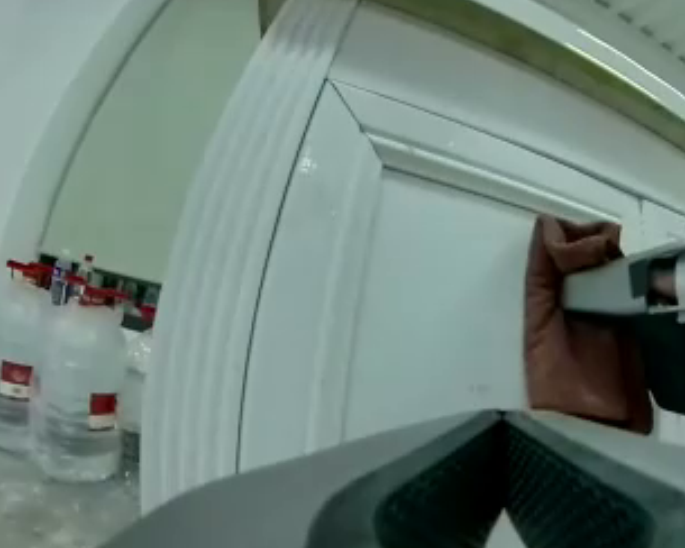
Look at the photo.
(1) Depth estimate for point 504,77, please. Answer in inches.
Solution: about 9 in
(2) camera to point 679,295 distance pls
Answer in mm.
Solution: about 101 mm
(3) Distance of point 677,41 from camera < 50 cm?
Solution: no
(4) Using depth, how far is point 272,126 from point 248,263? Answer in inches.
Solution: about 3 in
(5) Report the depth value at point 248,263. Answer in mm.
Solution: about 191 mm
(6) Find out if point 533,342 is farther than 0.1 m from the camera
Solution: yes
